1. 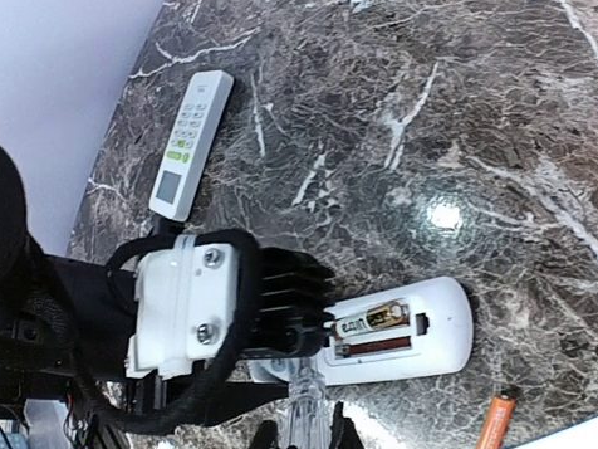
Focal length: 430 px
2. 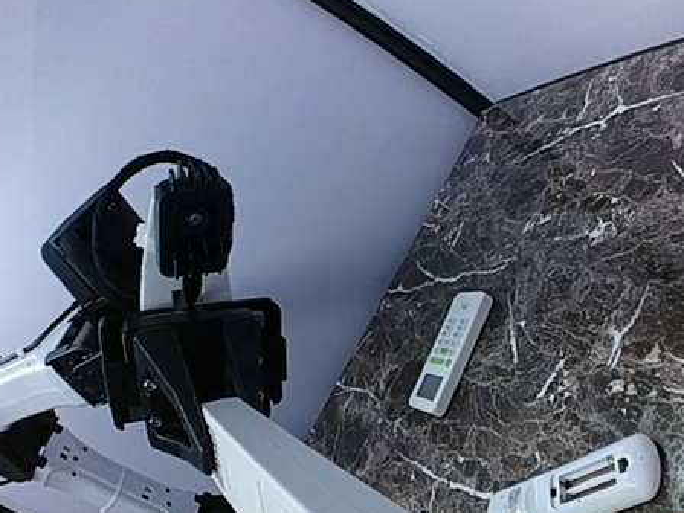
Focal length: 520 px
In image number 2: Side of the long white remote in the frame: right.
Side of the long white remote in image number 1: left.
